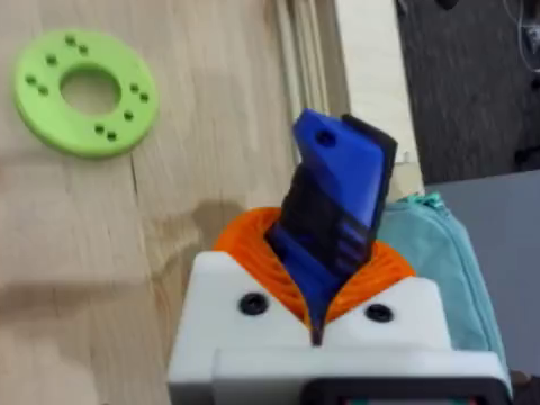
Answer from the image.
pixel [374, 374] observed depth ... 10.0 centimeters
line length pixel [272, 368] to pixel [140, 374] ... 23.5 centimeters
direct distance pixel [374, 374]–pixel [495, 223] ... 140.1 centimeters
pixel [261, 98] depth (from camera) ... 38.0 centimeters
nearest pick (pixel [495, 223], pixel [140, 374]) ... Pixel [140, 374]
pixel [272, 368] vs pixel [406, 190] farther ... Pixel [406, 190]
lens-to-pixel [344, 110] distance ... 36.5 centimeters
